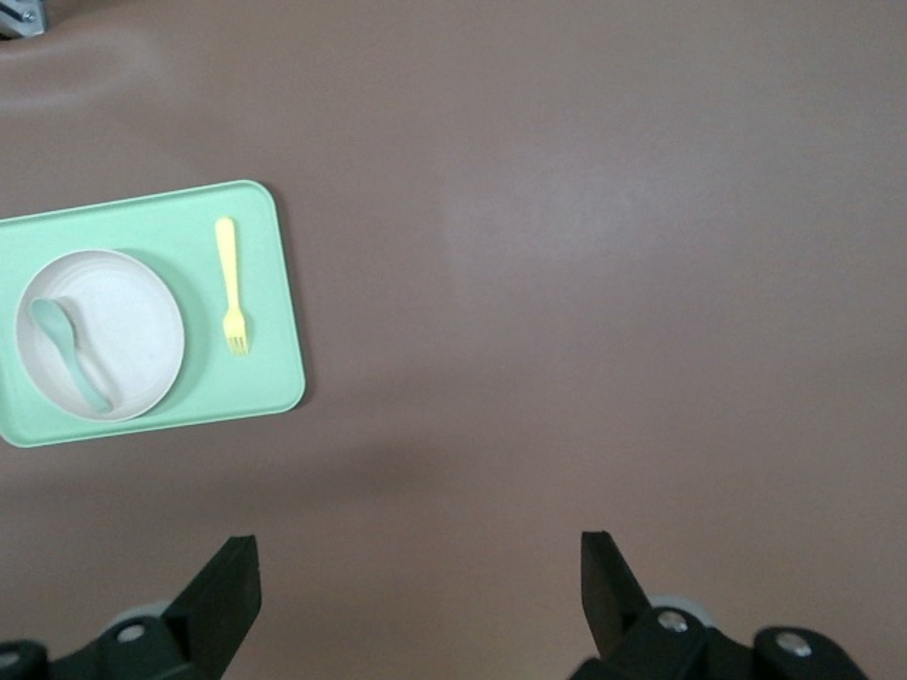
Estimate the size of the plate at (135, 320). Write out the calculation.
Physical size ~ 19.7 cm
Edges: (37, 273), (162, 397)
Size in the image = sqrt((162 - 37)**2 + (397 - 273)**2) = 176 px
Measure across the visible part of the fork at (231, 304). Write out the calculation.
Physical size ~ 15.5 cm
Edges: (223, 217), (237, 354)
Size in the image = sqrt((237 - 223)**2 + (354 - 217)**2) = 138 px
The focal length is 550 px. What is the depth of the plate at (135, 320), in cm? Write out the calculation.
Distance = focal length * physical size / size in the image = 550 * 19.7 / 176 = 61.6 cm
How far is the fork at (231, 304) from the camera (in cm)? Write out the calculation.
Distance = focal length * physical size / size in the image = 550 * 15.5 / 138 = 61.8 cm
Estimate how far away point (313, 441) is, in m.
0.640
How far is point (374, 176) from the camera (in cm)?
60.8
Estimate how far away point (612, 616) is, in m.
0.118
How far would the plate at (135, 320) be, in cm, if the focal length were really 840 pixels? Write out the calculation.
Distance = focal length * physical size / size in the image = 840 * 19.7 / 176 = 94.0 cm
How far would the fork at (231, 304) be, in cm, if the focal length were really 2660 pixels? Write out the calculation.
Distance = focal length * physical size / size in the image = 2660 * 15.5 / 138 = 298.8 cm
